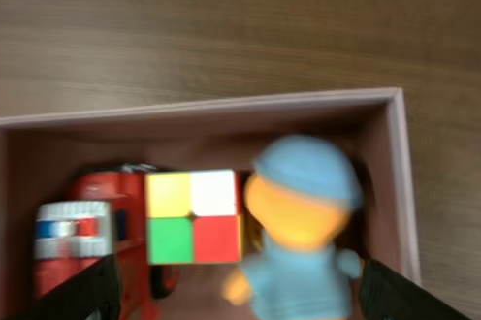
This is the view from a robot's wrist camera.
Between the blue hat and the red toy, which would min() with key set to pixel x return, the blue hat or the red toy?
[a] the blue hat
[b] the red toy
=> b
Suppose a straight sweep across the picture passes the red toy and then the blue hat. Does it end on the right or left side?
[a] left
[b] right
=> b
